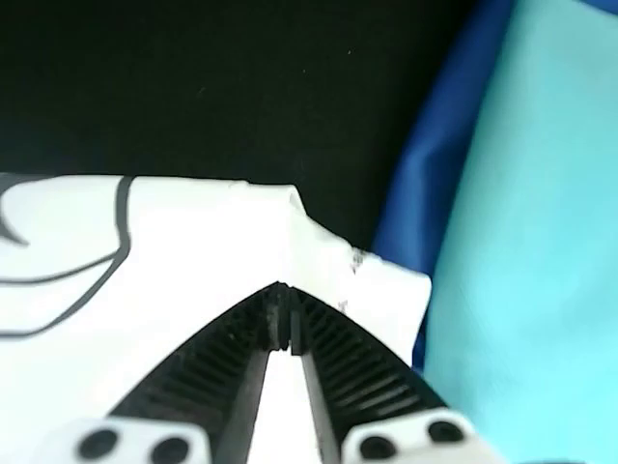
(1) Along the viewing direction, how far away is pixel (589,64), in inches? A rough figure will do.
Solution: approximately 5 in
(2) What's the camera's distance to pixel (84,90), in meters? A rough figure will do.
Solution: approximately 0.15 m
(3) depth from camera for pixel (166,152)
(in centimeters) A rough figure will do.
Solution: approximately 16 cm
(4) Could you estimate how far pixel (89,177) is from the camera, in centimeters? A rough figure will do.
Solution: approximately 16 cm
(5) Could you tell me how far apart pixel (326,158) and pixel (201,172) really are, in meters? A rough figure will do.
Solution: approximately 0.05 m
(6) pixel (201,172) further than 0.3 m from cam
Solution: no
